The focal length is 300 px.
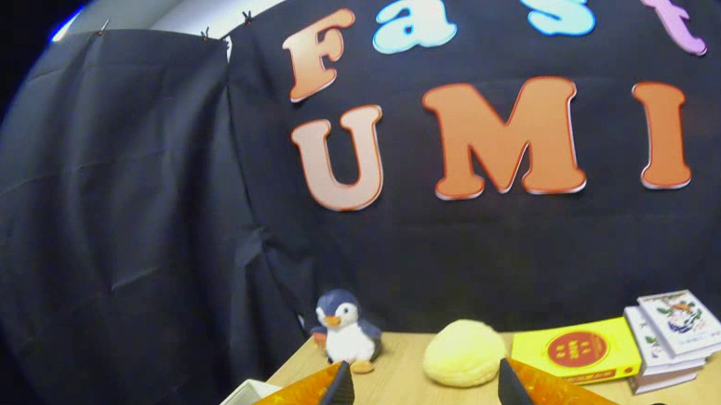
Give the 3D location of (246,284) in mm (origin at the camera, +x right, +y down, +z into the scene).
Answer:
(-411, 308, 983)

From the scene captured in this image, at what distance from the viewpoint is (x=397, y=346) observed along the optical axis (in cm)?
67.2

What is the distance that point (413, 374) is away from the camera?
0.55 meters

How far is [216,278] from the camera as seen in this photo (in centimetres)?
96.0

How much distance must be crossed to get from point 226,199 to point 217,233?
143 millimetres

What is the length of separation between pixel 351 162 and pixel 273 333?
0.75 metres

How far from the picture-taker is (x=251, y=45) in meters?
1.03

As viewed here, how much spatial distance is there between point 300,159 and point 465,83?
55.7cm

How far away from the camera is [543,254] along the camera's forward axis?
62.8 cm

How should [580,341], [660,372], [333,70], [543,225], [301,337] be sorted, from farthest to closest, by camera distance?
[301,337] → [333,70] → [543,225] → [580,341] → [660,372]

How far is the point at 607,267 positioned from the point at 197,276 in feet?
3.98

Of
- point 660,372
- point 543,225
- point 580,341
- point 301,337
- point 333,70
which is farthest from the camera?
point 301,337

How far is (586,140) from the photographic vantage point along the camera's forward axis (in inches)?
21.34

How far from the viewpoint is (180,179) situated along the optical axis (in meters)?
0.92

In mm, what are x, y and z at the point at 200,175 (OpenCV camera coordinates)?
(-577, -129, 989)

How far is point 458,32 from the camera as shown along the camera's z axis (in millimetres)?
645

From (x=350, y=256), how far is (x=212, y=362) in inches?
26.32

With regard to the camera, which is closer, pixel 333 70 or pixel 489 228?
pixel 489 228

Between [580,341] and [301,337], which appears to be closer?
[580,341]

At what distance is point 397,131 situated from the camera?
0.78 meters

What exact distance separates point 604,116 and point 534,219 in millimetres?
341

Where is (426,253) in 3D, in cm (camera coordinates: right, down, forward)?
(17.5, 15.5, 79.2)
